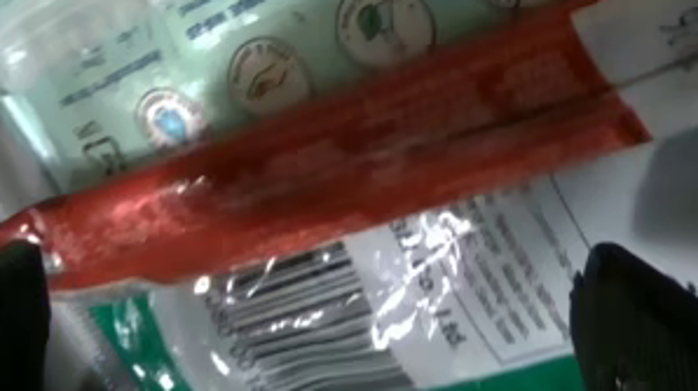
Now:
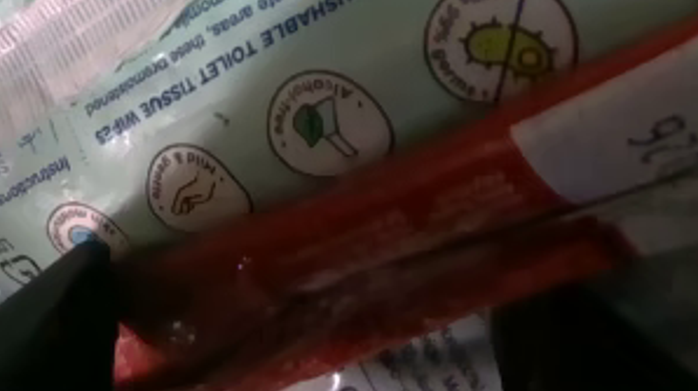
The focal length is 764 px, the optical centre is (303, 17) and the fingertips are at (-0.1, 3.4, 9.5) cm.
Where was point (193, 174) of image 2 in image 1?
[270, 62]
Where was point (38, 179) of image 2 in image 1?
[132, 68]
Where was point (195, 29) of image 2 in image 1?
out of view
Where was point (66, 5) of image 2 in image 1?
out of view
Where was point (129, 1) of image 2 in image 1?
out of view
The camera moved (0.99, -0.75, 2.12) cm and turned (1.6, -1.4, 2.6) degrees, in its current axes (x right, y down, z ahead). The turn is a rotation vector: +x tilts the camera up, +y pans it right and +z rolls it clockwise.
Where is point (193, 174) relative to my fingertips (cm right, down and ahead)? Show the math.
Same point in image 1: (270, 62)
Lens distortion: small
Without the rotation = (270, 62) rotated by (-1.6, 1.4, -2.6) degrees = (291, 84)
Shift in x = 291 - 193 = 98 px
Pixels from centre = 291 - 303 = -12 px
Depth = (focal length × move right - pixels from centre × move ahead) / shift = (764 × 0.99 - (-12) × 2.12) / 98 = (756.36 - (-25.44)) / 98 = 781.8 / 98 = 8.0 cm
Right of the camera = (x - centre x) × depth / focal length = (193 - 303) × 8.0 / 764 = -1.2 cm
Down from the camera = (y - centre y) × depth / focal length = (174 - 17) × 8.0 / 764 = 1.6 cm
Offset = (right, down, depth) - fingertips = (-1.2, 1.6, 8.0) - (-0.1, 3.4, 9.5) = (-1.1, -1.8, -1.5) cm
Would the fingertips close on that exact spot? no
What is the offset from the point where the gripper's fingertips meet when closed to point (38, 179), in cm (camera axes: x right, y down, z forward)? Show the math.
Same point in image 1: (132, 68)
Lens distortion: small
Without the rotation = (132, 68) rotated by (-1.6, 1.4, -2.6) degrees = (154, 96)
Shift in x = 154 - 38 = 116 px
Pixels from centre = 154 - 303 = -149 px
Depth = (focal length × move right - pixels from centre × move ahead) / shift = (764 × 0.99 - (-149) × 2.12) / 116 = (756.36 - (-315.88)) / 116 = 1072.24 / 116 = 9.2 cm
Right of the camera = (x - centre x) × depth / focal length = (38 - 303) × 9.2 / 764 = -3.2 cm
Down from the camera = (y - centre y) × depth / focal length = (179 - 17) × 9.2 / 764 = 2.0 cm
Offset = (right, down, depth) - fingertips = (-3.2, 2.0, 9.2) - (-0.1, 3.4, 9.5) = (-3.1, -1.4, -0.3) cm
Would the fingertips close on that exact spot? maybe
